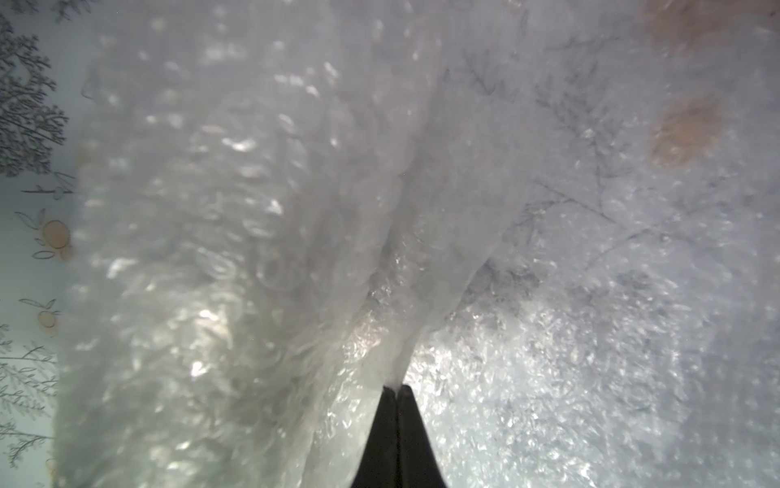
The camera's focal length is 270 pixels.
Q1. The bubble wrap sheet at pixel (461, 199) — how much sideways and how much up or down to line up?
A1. right 2.5 cm, up 5.6 cm

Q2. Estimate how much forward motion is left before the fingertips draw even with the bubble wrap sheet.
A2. approx. 3.9 cm

